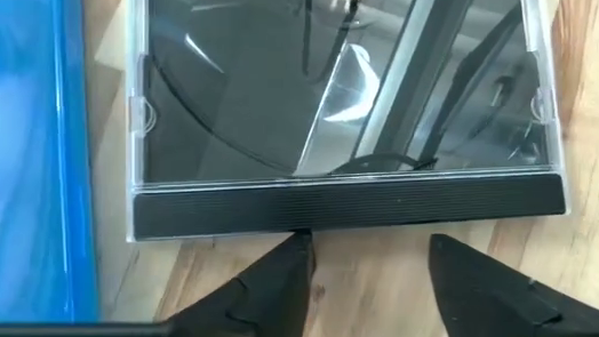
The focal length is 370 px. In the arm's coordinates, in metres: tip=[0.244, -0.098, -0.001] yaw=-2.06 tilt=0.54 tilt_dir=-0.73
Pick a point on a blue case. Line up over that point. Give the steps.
Blue case: at (34, 251)
Where the gripper would land: (377, 252)
Gap right in the image: about -0.089 m
Gap up in the image: about 0.000 m
Image right, in the arm's axes = (cos(yaw), sin(yaw)) = (cos(-2.06), sin(-2.06)) = (-0.470, -0.883)
Image up, in the arm's axes = (-sin(yaw), cos(yaw)) = (0.883, -0.470)
Move = gap right * image right + gap up * image up = -0.089 * (-0.470, -0.883) + 0.000 * (0.883, -0.470) = (0.042, 0.079) m
Goal = tip + move = (0.244, -0.098) + (0.042, 0.079) = (0.286, -0.019) m
Distance to move = sqrt(0.042^2 + 0.079^2) = 0.089 m
Lined up before moving (within 0.02 m)? 0.089 >= 0.02, so no
